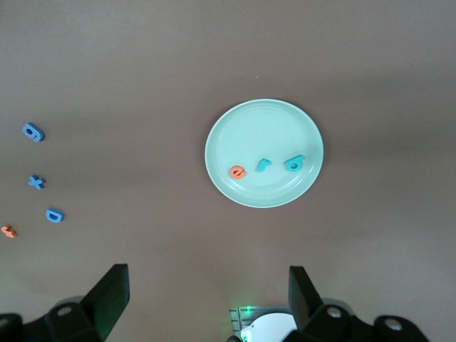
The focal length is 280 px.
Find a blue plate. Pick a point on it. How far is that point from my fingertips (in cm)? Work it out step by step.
Where the fingertips would meet: pixel (211, 272), depth ~ 16.4 cm
Blue plate: pixel (265, 128), depth ~ 46.3 cm
Forward = object depth - fingertip depth = 46.3 - 16.4 = 29.9 cm
Right of the fingertips ~ 7.1 cm
Down from the fingertips ~ -13.3 cm
Distance = sqrt(forward**2 + right**2 + down**2) = sqrt(29.9**2 + 7.1**2 + (-13.3)**2) = 33.5 cm
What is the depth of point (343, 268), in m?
0.591
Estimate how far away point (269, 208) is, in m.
0.538
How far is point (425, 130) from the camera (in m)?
0.450
